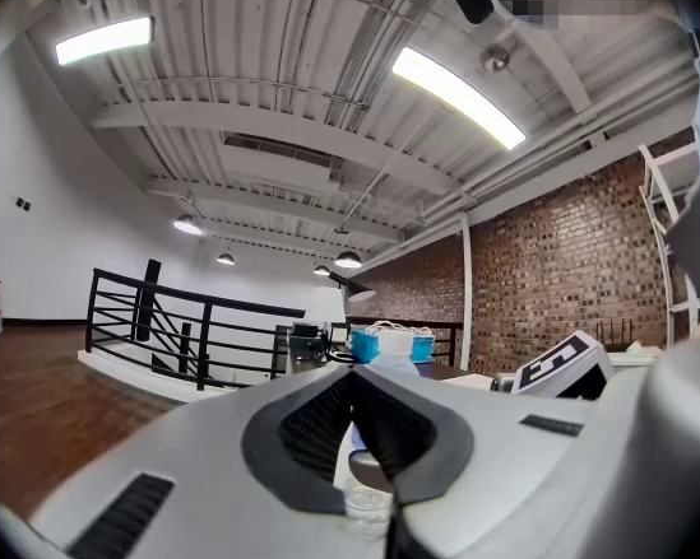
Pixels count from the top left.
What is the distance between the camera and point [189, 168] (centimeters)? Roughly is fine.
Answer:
228
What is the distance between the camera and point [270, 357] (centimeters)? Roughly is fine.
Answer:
456
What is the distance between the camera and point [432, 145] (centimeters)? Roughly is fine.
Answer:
182
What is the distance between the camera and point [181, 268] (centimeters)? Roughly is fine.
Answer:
399
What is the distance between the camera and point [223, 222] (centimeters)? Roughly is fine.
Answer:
419
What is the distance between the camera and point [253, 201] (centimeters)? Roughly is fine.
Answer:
301
